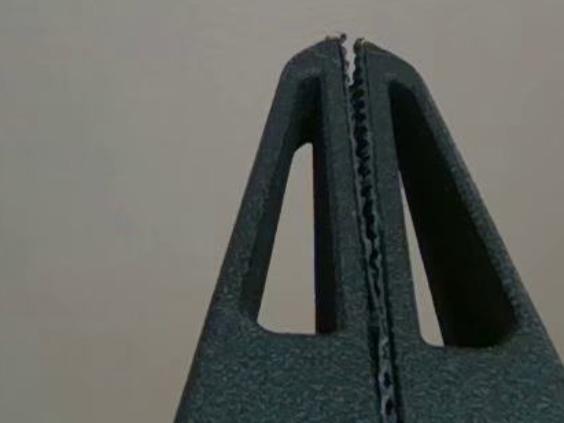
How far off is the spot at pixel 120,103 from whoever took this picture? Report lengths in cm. The camera is 60.6 cm from the spot at pixel 120,103.
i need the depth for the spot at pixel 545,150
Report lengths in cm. It's about 66.1 cm away.
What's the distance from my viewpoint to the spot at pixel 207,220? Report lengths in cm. 68.4 cm from the camera.
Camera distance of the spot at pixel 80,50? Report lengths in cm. Looks like 57.6 cm.
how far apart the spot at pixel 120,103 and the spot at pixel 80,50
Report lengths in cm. Somewhere around 4.9 cm.
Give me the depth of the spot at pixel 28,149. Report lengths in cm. Around 62.8 cm.
